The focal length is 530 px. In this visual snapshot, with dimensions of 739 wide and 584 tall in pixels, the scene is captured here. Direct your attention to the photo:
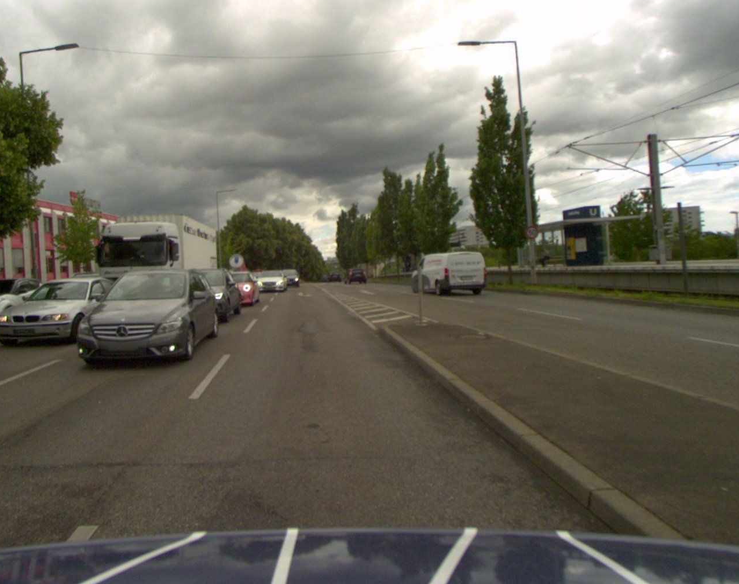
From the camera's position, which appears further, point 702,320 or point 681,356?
point 702,320

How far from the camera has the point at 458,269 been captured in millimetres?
21894

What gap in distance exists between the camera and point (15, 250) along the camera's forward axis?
35742 mm

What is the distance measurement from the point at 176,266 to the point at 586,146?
20392mm

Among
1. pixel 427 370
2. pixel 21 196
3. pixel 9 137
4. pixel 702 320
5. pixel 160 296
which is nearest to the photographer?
pixel 427 370

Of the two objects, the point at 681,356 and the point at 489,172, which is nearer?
the point at 681,356

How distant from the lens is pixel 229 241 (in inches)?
2853

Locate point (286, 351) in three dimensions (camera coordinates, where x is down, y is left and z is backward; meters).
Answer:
(1.11, 1.62, -9.94)

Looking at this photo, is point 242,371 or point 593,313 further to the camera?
point 593,313

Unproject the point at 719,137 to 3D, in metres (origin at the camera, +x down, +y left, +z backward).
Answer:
(-7.64, -16.79, -28.21)

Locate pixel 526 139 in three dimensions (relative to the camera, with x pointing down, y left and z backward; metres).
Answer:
(-6.80, -6.73, -24.29)

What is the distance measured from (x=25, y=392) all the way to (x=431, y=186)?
109 ft

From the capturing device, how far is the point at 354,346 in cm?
1049

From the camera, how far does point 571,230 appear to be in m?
35.0

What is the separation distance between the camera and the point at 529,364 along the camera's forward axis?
791 cm

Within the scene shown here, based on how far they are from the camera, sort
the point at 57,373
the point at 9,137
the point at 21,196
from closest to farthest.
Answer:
the point at 57,373 < the point at 21,196 < the point at 9,137

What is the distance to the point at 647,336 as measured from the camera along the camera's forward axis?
11231mm

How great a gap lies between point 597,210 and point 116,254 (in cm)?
2718

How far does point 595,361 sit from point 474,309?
8.49 meters

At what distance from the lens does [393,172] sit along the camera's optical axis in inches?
1898

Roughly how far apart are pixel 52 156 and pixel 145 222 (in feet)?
12.8

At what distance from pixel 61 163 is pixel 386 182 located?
112 feet

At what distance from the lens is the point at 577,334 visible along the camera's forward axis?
465 inches
